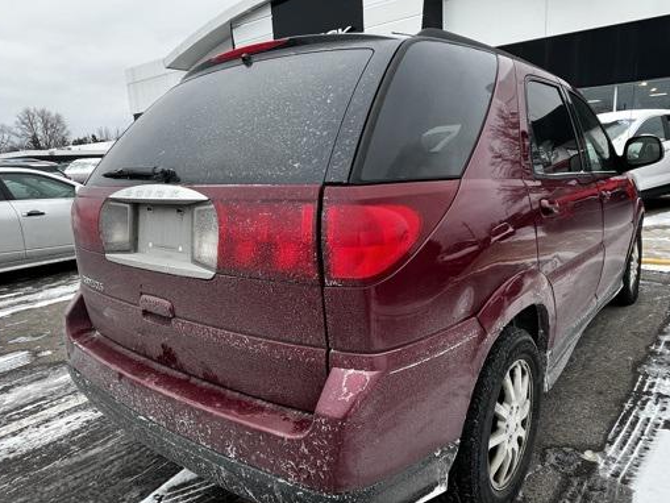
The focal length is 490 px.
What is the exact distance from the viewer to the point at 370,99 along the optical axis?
1457 mm

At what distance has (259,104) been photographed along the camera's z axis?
1722 mm

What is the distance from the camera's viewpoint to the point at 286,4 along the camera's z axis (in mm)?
24676

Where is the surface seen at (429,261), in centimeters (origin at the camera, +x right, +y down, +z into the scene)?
(27, 3, 139)

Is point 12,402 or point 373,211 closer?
point 373,211

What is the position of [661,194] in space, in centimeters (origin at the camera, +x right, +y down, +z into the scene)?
(579, -101, 866)

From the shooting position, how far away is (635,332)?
12.1 ft

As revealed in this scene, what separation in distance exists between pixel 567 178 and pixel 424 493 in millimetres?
1631

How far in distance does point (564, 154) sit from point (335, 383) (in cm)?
182

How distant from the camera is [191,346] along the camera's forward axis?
167 cm

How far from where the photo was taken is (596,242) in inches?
110

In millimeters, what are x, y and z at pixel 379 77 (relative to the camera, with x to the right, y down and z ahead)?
(136, -529, 1508)

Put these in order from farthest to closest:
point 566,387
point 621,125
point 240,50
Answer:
point 621,125
point 566,387
point 240,50

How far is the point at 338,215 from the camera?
4.24ft

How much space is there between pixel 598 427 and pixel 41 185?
7138 millimetres

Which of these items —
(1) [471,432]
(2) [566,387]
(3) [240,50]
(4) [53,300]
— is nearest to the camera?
(1) [471,432]

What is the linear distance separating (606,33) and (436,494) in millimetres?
17531

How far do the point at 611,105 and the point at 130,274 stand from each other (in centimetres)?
1699

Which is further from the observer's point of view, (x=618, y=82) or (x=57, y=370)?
(x=618, y=82)

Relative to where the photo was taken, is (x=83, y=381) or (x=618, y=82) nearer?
(x=83, y=381)

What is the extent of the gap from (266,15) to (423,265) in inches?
1092

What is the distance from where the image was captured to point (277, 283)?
1386 mm

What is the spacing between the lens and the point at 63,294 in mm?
5780
